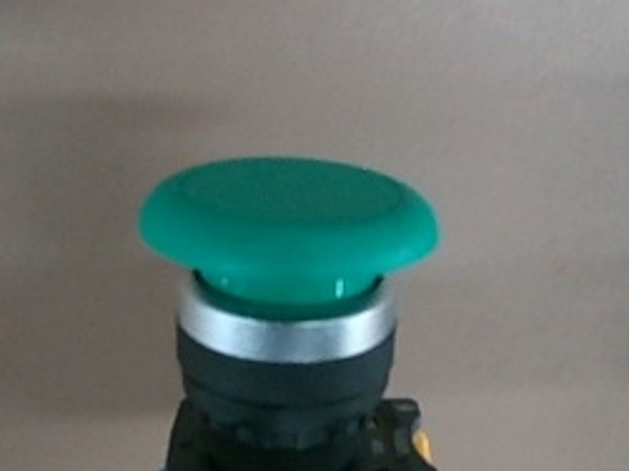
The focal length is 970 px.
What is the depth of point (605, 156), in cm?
22.6
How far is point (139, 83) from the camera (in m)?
0.22
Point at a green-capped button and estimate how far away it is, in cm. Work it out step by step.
Location: (289, 234)
Opposite edges: (144, 236), (437, 236)
Size in the image = 437 − 144 = 293 px
True size ≈ 3.7 cm
Distance from the camera = focal length × true size ÷ size in the image = 970 × 3.7 ÷ 293 = 12.2 cm
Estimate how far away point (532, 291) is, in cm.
23.6
